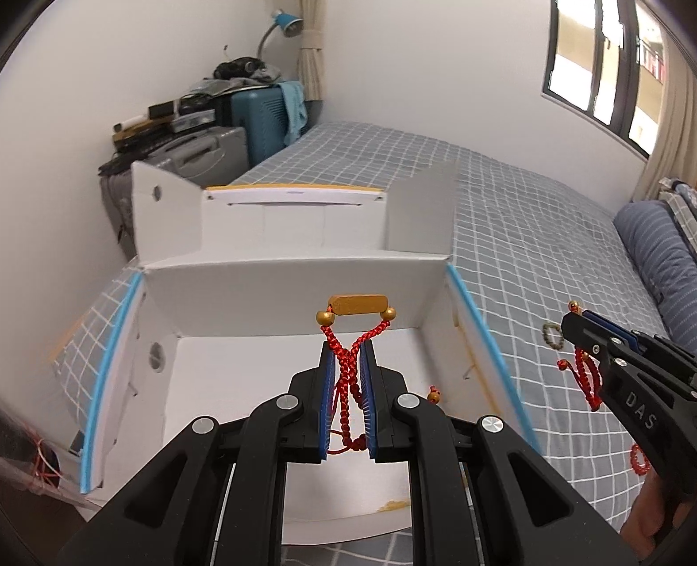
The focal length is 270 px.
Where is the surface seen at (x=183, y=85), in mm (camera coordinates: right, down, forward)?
(-574, -695, 628)

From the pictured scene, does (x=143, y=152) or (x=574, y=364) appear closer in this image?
(x=574, y=364)

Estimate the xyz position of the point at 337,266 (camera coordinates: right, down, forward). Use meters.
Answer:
(-0.011, -0.016, 0.267)

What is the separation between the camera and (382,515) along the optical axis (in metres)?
0.188

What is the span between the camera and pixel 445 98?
915mm

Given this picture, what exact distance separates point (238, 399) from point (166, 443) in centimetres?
10.4

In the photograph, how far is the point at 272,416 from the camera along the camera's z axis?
68 millimetres

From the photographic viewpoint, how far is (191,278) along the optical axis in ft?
0.802

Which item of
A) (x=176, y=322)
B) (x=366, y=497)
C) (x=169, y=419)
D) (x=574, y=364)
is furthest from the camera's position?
(x=574, y=364)

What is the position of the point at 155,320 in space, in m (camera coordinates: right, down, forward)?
(-0.215, 0.042, 0.246)

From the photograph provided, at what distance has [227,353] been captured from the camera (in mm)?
301

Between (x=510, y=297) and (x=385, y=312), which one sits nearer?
(x=385, y=312)

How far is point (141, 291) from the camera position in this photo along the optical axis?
0.217m

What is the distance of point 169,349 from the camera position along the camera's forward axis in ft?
0.896

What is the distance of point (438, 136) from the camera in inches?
40.83

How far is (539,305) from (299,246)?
46.7 centimetres

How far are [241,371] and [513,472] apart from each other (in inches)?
11.74

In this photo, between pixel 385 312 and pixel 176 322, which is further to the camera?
pixel 176 322

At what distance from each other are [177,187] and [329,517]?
441 mm

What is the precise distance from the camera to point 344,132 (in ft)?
3.311

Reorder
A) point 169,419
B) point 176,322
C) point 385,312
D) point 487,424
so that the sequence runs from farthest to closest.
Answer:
point 176,322 > point 169,419 > point 385,312 > point 487,424

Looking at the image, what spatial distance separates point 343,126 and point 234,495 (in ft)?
4.085

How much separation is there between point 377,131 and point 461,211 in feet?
1.927
